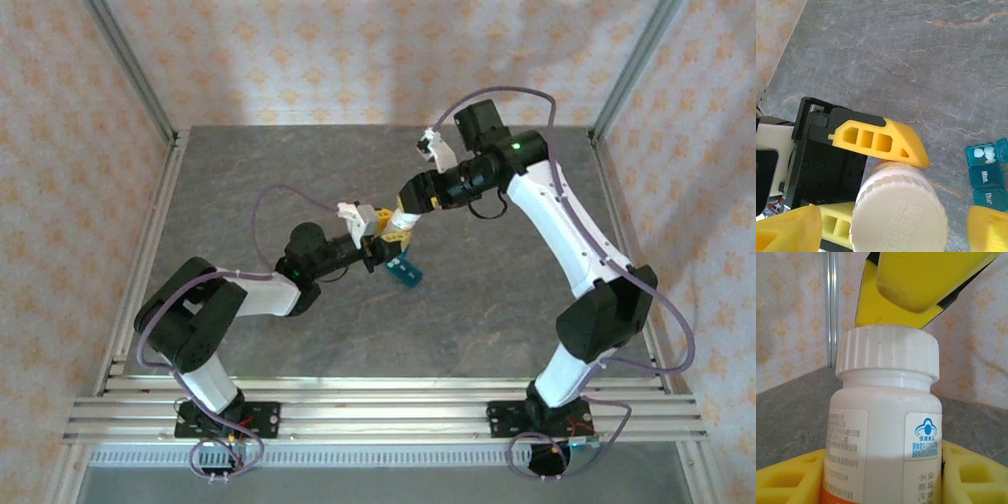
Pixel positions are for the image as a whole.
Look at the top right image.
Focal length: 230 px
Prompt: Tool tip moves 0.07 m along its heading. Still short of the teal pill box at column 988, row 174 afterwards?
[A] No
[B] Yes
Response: B

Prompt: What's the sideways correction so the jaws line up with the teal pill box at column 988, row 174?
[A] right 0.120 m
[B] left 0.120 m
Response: A

